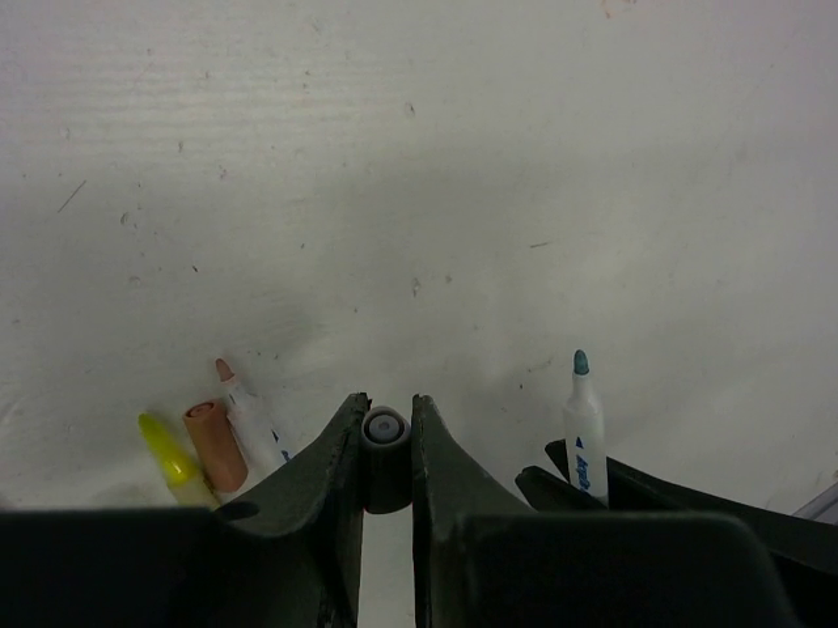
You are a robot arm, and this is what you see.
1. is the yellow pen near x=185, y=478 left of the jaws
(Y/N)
Y
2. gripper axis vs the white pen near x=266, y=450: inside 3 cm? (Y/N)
N
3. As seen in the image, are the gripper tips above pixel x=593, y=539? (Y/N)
Y
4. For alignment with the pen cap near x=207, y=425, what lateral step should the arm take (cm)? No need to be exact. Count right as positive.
-6
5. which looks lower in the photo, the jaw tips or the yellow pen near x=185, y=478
the yellow pen near x=185, y=478
